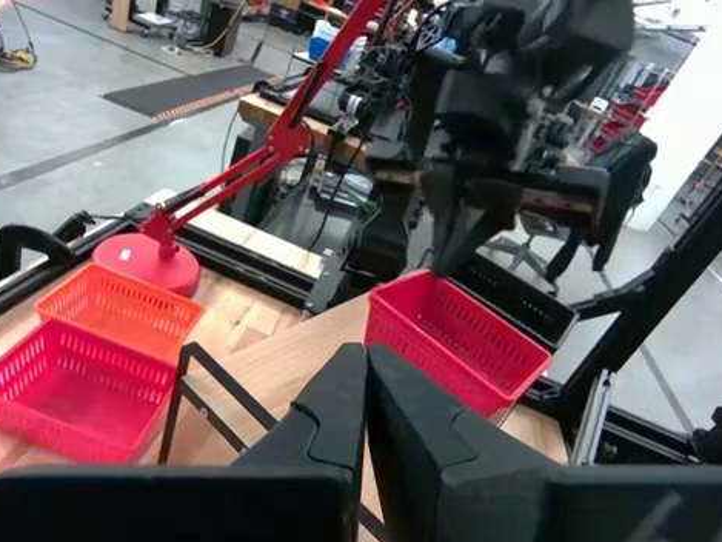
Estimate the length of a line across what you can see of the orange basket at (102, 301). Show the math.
True span: about 15.7 cm
Opposite edges: (58, 288), (189, 332)
Apparent span = sqrt((189 - 58)^2 + (332 - 288)^2) = 138 px
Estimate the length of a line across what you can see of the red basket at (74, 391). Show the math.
True span: about 11.7 cm
Opposite edges: (47, 449), (91, 334)
Apparent span = sqrt((91 - 47)^2 + (449 - 334)^2) = 123 px
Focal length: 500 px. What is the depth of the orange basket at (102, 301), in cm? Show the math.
Distance = focal length * true span / apparent span = 500 * 15.7 / 138 = 56.9 cm
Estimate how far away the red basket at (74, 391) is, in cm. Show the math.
Distance = focal length * true span / apparent span = 500 * 11.7 / 123 = 47.6 cm
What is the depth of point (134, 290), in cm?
62.0
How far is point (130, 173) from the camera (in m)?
2.868
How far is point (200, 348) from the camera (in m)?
0.371
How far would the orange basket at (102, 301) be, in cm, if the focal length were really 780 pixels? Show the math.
Distance = focal length * true span / apparent span = 780 * 15.7 / 138 = 88.7 cm
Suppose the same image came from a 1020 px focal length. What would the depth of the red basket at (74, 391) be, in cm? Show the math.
Distance = focal length * true span / apparent span = 1020 * 11.7 / 123 = 97.0 cm
